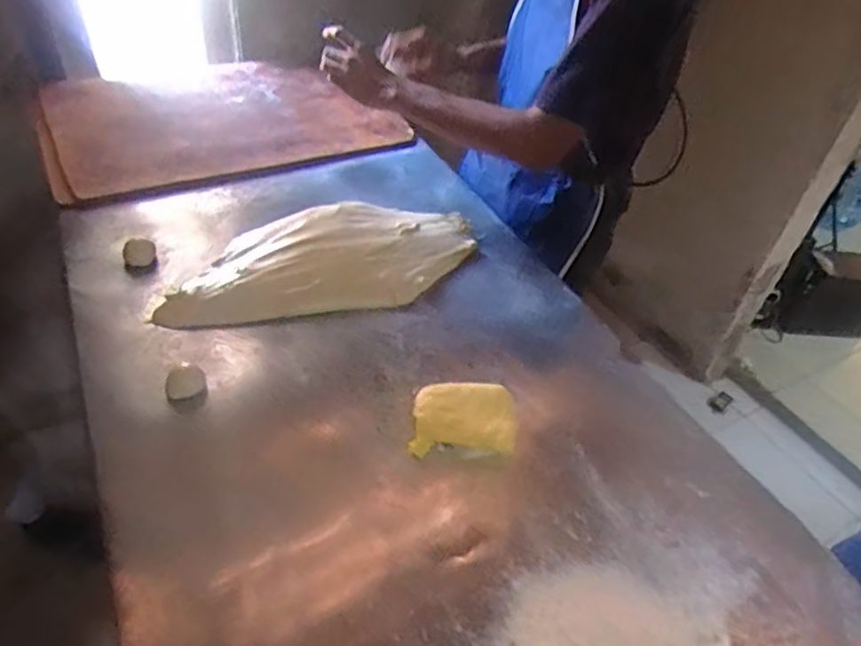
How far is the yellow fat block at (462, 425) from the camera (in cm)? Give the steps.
Endpoints: (413, 420), (517, 420)
Real size ≈ 11.5 cm
Size in the image = 517 - 413 = 104 px
Focal length ≈ 620 px
Depth = focal length · real size / size in the image = 620 · 11.5 / 104 = 68.6 cm
